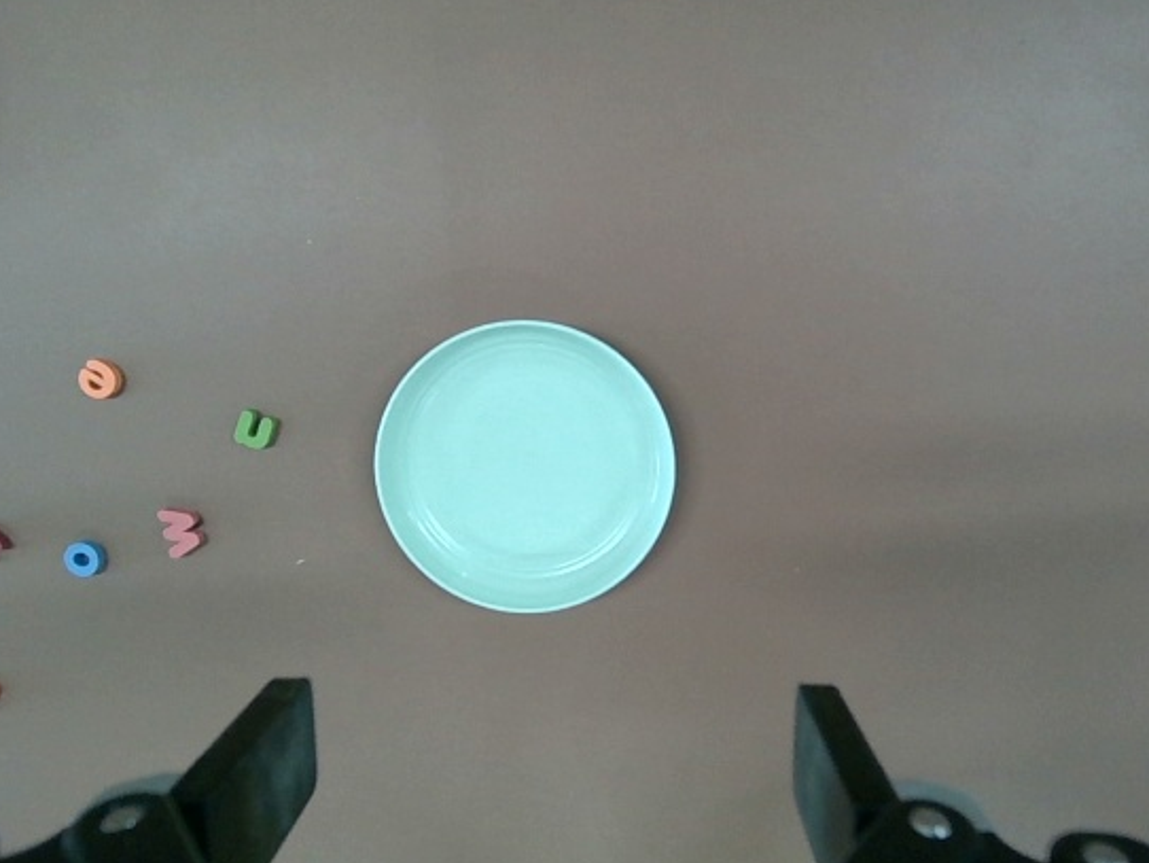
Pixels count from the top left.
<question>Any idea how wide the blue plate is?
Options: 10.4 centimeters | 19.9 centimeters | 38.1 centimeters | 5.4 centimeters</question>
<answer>19.9 centimeters</answer>
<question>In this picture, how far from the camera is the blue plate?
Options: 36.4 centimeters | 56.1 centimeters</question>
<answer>56.1 centimeters</answer>
